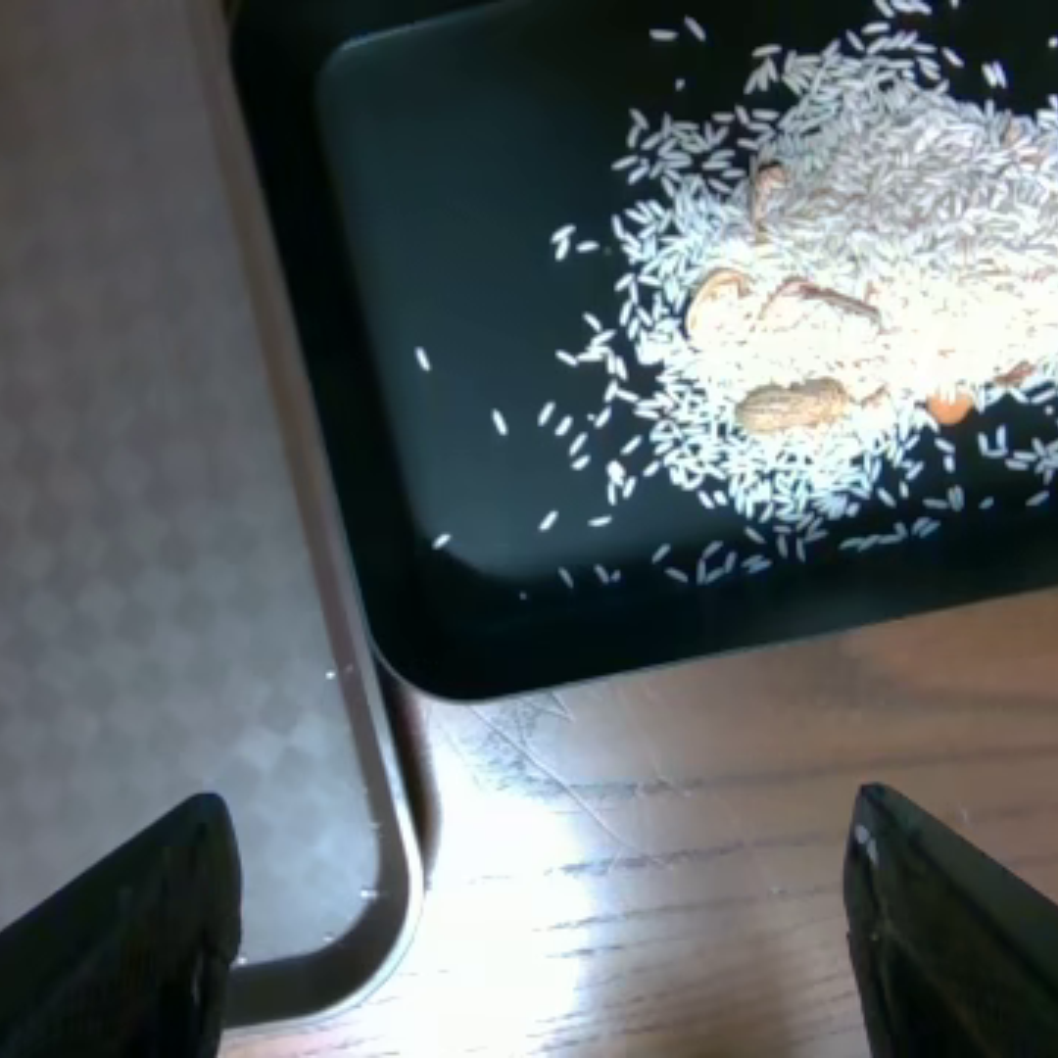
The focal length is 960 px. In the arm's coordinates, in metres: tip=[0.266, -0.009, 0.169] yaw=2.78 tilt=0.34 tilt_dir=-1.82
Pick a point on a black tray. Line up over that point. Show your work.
Black tray: pixel (436, 107)
Where the gripper would land: (551, 589)
Error right in the image ≈ -0.032 m
Error up in the image ≈ 0.132 m
Image right, in the arm's axes = (cos(yaw), sin(yaw)) = (cos(2.78), sin(2.78)) = (-0.935, 0.354)
Image up, in the arm's axes = (-sin(yaw), cos(yaw)) = (-0.354, -0.935)
Move = error right × image right + error up × image up = -0.032 × (-0.935, 0.354) + 0.132 × (-0.354, -0.935) = (-0.017, -0.135) m
Goal = tip + move = (0.266, -0.009) + (-0.017, -0.135) = (0.249, -0.144) m
Length of the move = √((-0.017)² + (-0.135)²) = 0.136 m
Lined up to begin with (within 0.02 m)? 0.136 ≥ 0.02, so no
